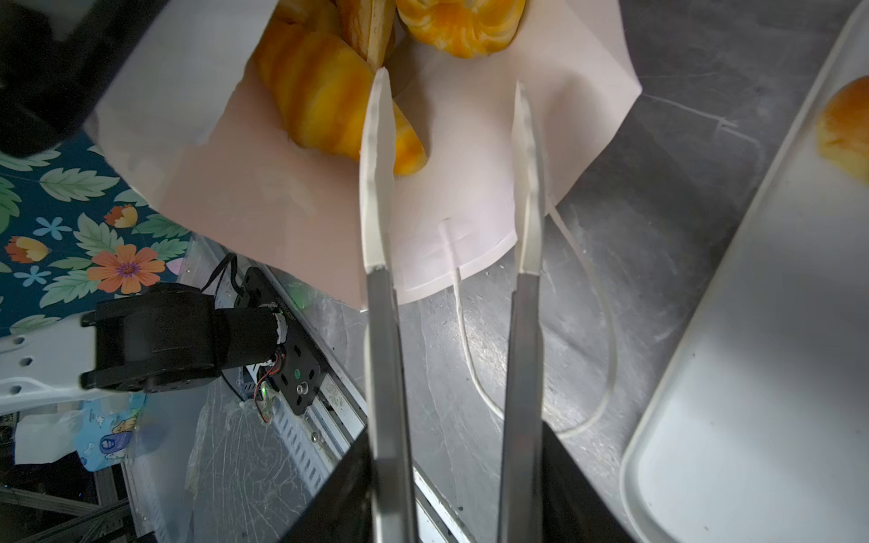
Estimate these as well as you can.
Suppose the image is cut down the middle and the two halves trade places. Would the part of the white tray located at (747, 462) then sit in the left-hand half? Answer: Yes.
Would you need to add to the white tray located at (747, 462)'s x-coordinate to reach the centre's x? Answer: No.
